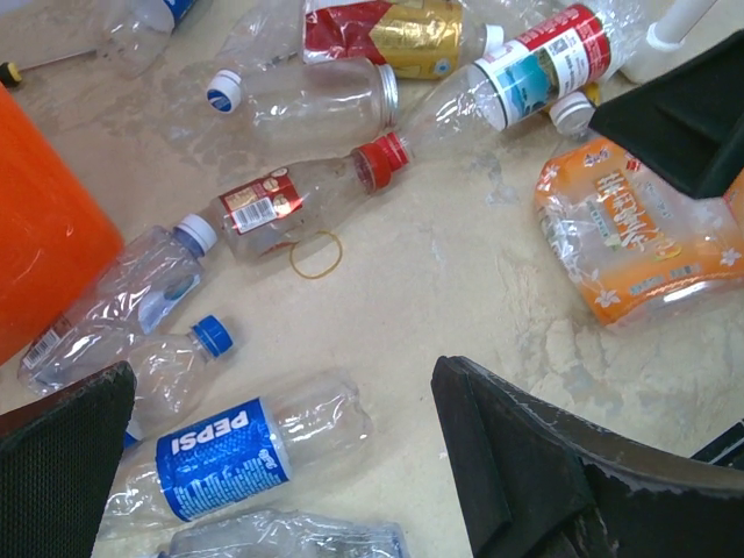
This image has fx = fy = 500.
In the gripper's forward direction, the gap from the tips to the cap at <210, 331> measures 5.6 in.
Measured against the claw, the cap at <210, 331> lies left.
